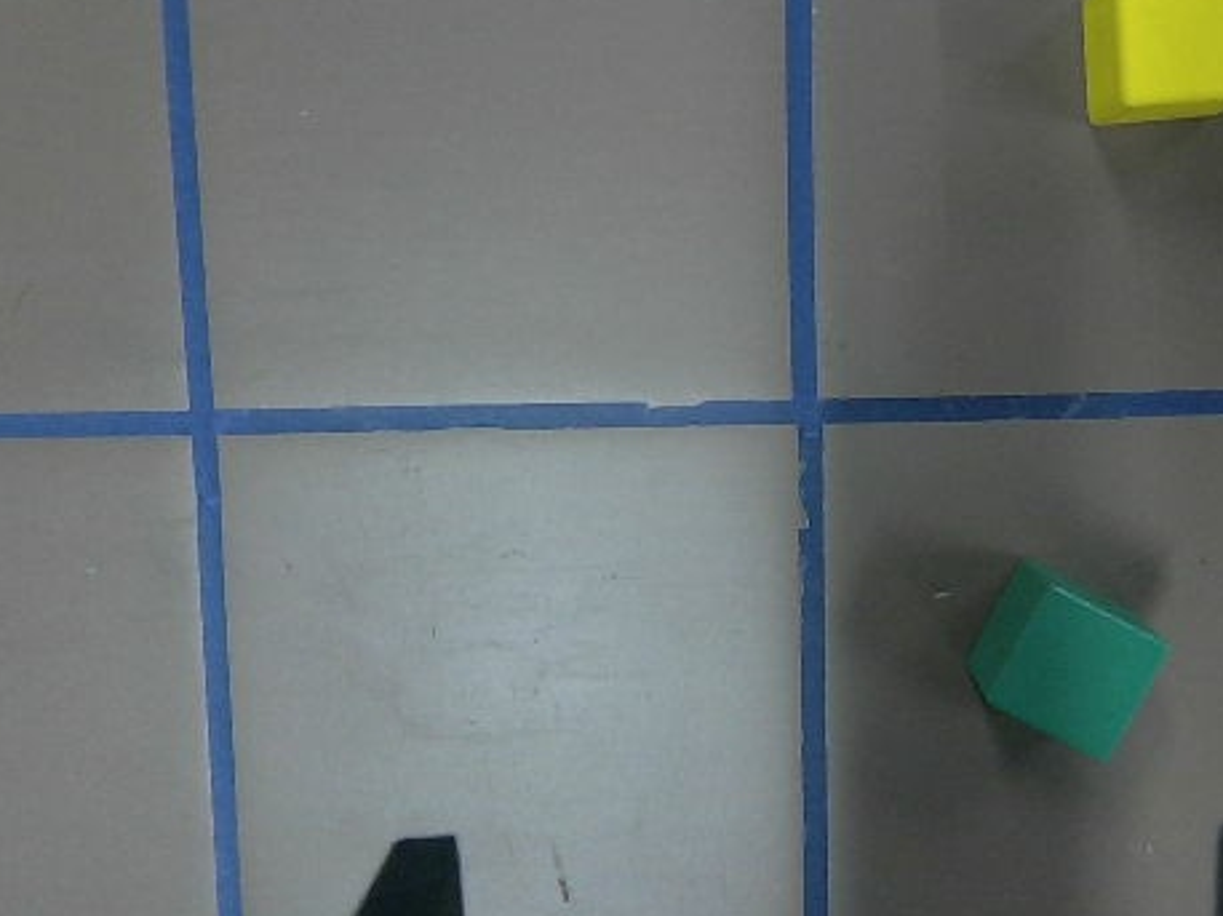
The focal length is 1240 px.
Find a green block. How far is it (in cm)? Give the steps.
Position in the image: (1064, 660)
Edges: (984, 620), (1143, 704)
Size in pixels = √((1143 - 984)² + (704 - 620)²) = 180 px
True size ≈ 6.3 cm
Depth = focal length × true size / size in pixels = 1240 × 6.3 / 180 = 43.4 cm
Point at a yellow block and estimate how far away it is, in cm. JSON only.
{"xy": [1176, 36], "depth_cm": 41.6}
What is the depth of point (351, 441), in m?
0.483
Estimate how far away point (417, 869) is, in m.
0.136
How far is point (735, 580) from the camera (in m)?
0.485
